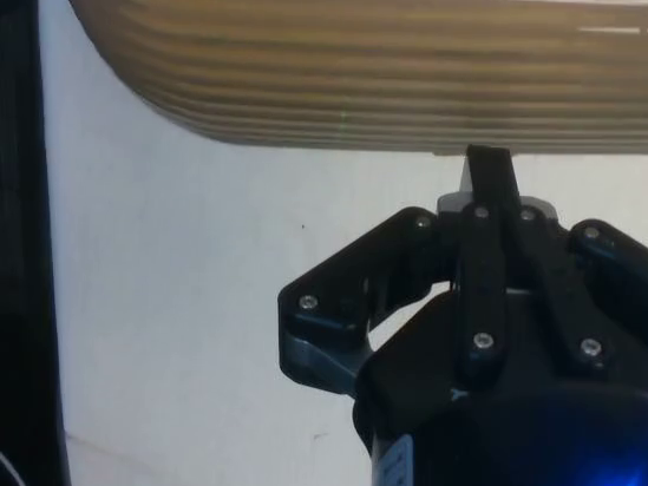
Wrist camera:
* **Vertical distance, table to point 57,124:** 0.0 inches.
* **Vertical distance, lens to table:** 18.3 inches.
